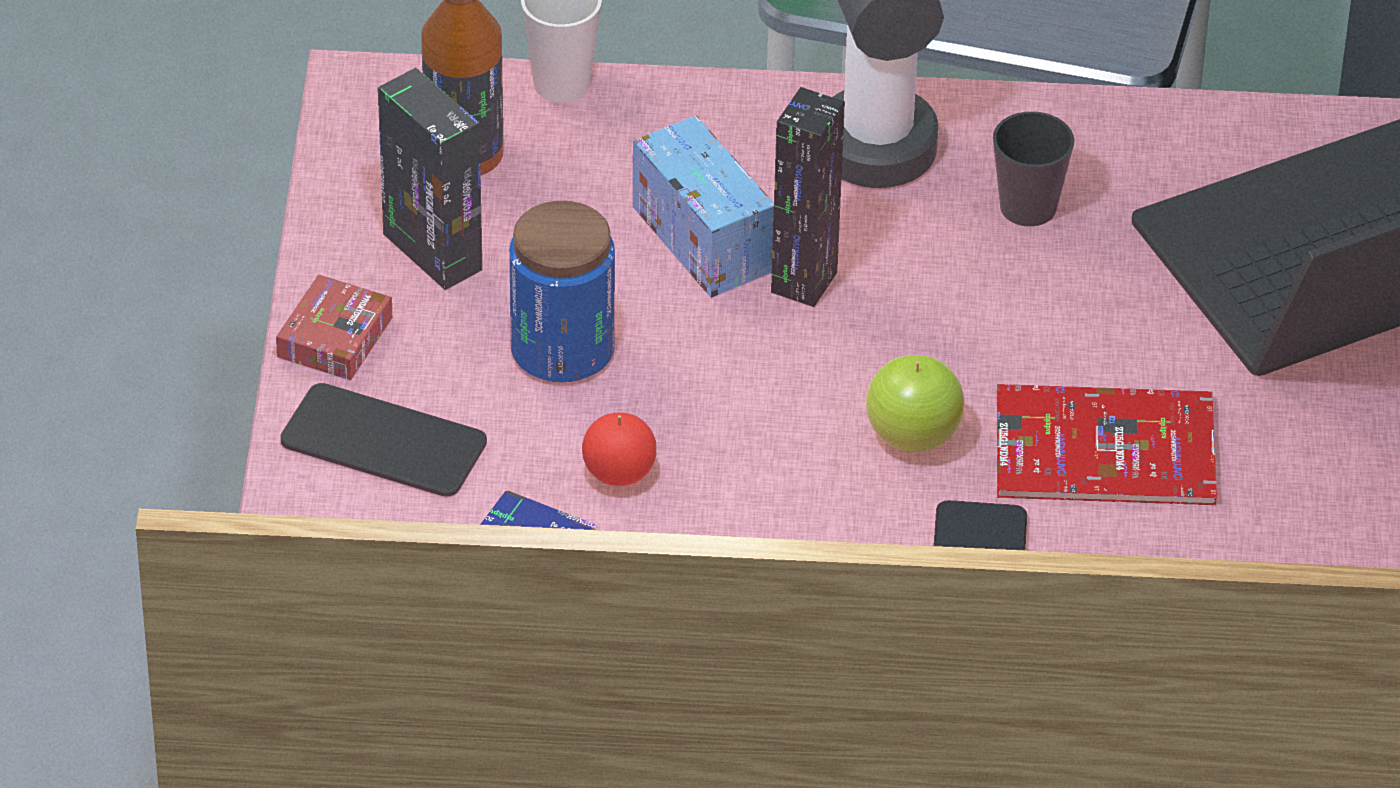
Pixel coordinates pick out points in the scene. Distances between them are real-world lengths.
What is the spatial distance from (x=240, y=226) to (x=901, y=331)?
1550 mm

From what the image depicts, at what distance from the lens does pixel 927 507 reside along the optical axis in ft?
14.747

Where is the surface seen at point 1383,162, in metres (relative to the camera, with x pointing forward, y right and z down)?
(4.778, 0.600, -0.203)

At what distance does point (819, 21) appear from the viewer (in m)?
5.588

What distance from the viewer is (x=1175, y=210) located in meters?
4.732

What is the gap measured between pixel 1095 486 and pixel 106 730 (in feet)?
4.570

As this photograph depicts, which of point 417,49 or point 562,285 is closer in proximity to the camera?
point 562,285

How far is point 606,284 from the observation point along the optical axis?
4.529 m

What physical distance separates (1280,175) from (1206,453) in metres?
0.348

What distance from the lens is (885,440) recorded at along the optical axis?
4.517 meters

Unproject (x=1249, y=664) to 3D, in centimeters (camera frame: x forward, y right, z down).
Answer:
(394.6, 39.8, 19.6)

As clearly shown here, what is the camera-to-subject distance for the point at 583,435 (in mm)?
4547

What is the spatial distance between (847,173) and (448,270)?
37.0 centimetres

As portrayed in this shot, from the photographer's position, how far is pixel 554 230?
4520mm

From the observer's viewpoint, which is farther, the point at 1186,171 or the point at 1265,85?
the point at 1265,85

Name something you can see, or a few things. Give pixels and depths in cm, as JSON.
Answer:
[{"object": "box", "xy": [430, 178], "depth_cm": 458.9}, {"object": "book", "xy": [1105, 444], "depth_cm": 453.5}]

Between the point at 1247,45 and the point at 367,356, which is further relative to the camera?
the point at 1247,45

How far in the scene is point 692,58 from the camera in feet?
20.443
